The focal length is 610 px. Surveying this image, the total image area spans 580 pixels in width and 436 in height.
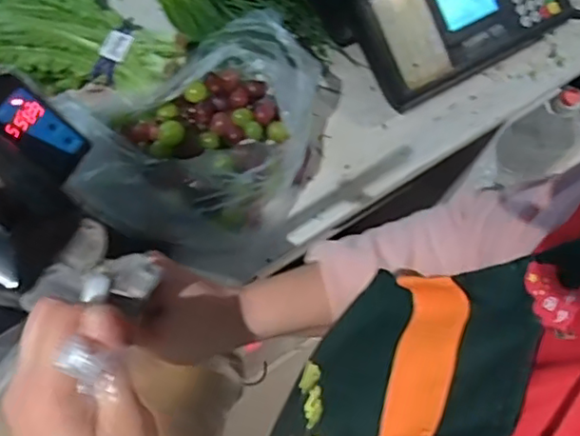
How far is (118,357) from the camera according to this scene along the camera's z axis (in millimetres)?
283

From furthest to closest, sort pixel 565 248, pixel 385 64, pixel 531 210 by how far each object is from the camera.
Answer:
1. pixel 385 64
2. pixel 531 210
3. pixel 565 248

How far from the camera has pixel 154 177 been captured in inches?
25.40

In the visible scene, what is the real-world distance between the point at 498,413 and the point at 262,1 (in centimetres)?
68.2

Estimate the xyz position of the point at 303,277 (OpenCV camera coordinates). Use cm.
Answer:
(0.9, 4.3, 45.1)

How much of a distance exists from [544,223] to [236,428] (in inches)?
18.76

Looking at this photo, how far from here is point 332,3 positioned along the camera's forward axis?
799 mm

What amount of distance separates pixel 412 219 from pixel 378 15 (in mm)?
366

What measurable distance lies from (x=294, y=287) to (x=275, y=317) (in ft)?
0.091

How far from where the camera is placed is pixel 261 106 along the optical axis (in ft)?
2.547

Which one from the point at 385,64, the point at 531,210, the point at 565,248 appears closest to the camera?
the point at 565,248

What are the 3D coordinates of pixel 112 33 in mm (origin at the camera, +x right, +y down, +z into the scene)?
(-226, -234, 757)

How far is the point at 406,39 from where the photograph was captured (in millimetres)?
751

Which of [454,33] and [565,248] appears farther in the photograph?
[454,33]

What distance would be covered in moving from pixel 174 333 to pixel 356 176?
42.9cm

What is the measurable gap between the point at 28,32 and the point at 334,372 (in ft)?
1.937

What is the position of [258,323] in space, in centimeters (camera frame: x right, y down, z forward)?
(-2.3, 7.2, 42.6)

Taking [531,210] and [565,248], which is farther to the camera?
[531,210]

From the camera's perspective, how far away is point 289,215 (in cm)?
75.6

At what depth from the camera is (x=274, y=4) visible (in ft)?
2.697

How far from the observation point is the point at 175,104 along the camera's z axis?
772mm

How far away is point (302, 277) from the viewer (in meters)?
0.451
